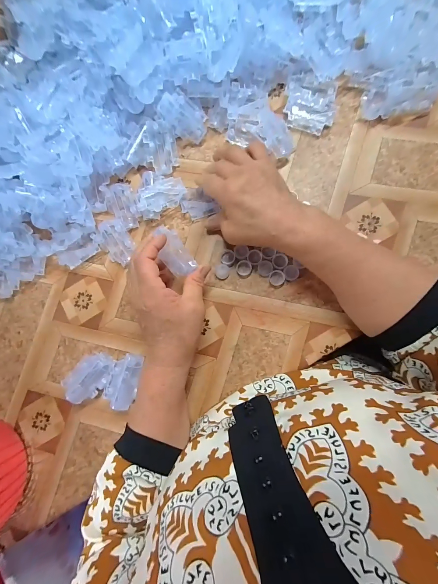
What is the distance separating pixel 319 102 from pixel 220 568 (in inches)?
19.31

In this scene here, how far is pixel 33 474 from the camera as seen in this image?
13.97 inches

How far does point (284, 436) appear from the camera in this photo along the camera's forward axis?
0.683ft

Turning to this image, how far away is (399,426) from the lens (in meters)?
0.18

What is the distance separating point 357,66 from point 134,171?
0.34 metres

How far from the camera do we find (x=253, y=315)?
343 millimetres

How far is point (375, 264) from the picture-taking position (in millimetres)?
270

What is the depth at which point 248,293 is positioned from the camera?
0.35 meters

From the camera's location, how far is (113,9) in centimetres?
32.6

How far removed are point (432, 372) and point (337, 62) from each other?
1.320 feet

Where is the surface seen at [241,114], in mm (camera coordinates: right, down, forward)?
(32, -248, 355)

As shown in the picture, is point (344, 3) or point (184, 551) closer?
point (184, 551)

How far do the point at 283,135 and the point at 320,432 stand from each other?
13.89 inches

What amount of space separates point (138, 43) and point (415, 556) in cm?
53.4

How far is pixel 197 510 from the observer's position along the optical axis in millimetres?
189

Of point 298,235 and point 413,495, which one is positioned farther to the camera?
point 298,235

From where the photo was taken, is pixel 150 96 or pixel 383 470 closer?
pixel 383 470

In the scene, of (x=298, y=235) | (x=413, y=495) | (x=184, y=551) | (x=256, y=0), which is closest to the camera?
(x=413, y=495)

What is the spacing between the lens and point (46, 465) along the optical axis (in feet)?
1.16

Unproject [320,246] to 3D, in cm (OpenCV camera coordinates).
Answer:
(10.8, -4.8, 27.0)

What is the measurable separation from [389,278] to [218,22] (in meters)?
0.37

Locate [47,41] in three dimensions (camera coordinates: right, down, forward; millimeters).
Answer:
(-218, -318, 322)

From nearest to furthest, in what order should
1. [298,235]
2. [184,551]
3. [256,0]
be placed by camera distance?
[184,551] → [298,235] → [256,0]
